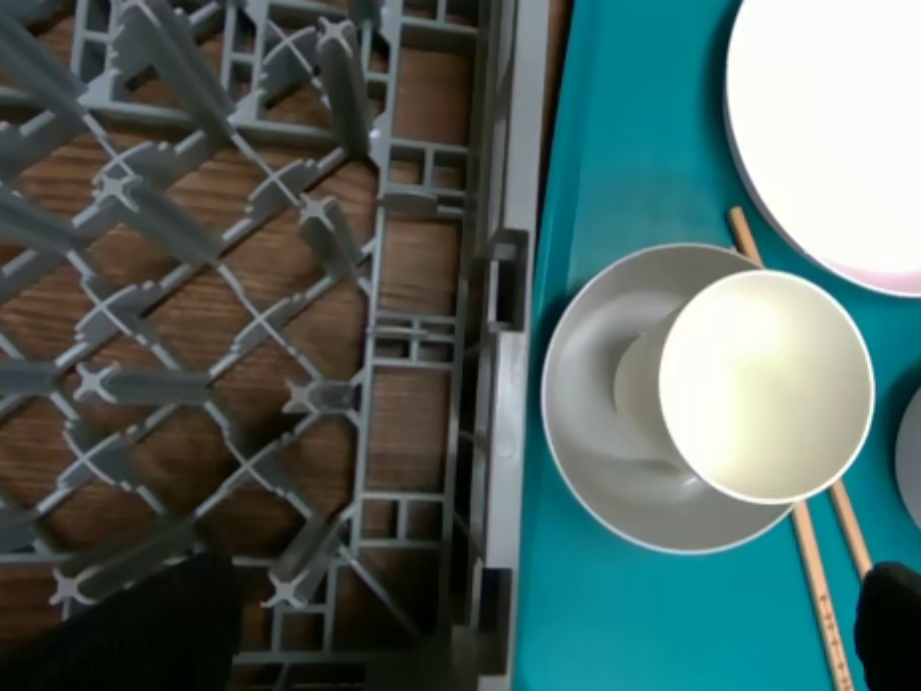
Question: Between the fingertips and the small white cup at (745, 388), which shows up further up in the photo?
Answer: the small white cup at (745, 388)

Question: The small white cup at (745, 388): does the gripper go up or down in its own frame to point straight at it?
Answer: down

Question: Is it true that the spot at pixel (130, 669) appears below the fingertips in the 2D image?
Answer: yep

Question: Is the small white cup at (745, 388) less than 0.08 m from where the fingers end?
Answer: nope

